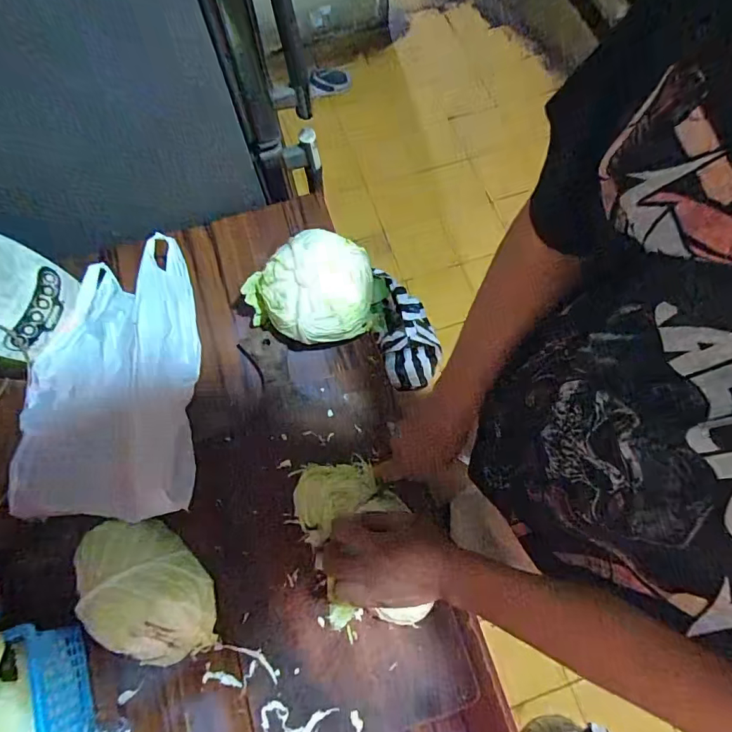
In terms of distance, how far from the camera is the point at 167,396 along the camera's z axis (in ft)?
1.909

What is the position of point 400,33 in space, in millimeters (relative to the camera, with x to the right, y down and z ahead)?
(136, -1309, 1823)

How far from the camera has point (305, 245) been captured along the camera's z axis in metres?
0.584

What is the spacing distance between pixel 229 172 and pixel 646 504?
0.668 m

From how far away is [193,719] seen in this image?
0.515 m

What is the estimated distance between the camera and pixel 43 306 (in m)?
0.586

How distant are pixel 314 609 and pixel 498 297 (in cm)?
40.4

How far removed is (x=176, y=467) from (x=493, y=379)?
0.388 metres

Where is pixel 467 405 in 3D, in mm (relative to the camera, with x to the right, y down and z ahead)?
(108, 42, 492)

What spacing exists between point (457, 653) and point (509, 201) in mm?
1424

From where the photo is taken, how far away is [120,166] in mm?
633

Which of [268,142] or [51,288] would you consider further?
[268,142]

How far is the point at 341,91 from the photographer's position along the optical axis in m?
1.667

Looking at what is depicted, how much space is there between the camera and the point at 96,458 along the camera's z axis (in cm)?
54.6

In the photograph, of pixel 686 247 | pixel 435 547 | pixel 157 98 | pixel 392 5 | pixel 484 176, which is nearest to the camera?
pixel 686 247

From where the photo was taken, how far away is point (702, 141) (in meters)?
0.207

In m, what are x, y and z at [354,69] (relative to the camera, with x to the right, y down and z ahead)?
(-0.042, -1.055, 1.645)

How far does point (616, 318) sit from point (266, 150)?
1.842 ft

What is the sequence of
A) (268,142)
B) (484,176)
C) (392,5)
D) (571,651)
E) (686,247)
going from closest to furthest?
(686,247) < (571,651) < (268,142) < (484,176) < (392,5)

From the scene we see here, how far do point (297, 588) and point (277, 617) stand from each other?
1.45 inches

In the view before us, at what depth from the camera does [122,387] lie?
0.567 m

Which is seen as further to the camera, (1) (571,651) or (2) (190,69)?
(2) (190,69)

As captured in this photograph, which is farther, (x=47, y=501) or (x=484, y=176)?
(x=484, y=176)
